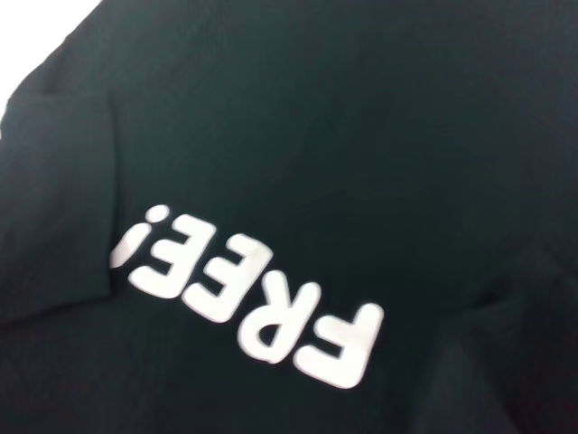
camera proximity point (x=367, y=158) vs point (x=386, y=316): point (x=386, y=316)
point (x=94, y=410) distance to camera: 292 millimeters
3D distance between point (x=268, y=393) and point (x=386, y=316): 72 millimeters
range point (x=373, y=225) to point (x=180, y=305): 120 millimeters
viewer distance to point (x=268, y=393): 276 millimeters
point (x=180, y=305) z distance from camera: 313 millimeters
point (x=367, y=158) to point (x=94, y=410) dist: 211 millimeters
